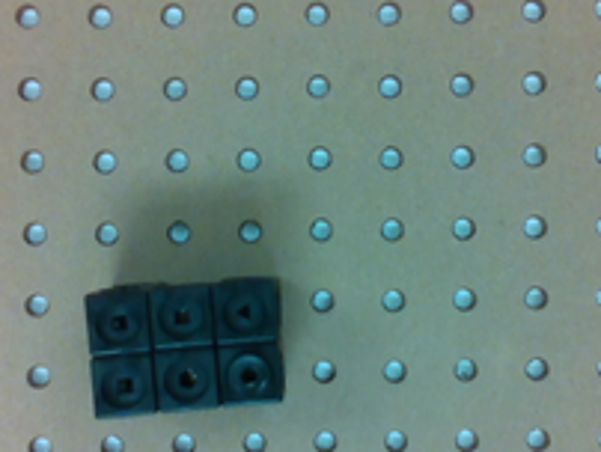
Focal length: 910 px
the surface at (52, 87)–the black brick located at (182, 349) distance	10.9 cm.
distance the surface at (248, 63) to the surface at (382, 319)	10.2 cm.
estimated 3D distance, the surface at (159, 99) to the surface at (432, 69)	9.7 cm.
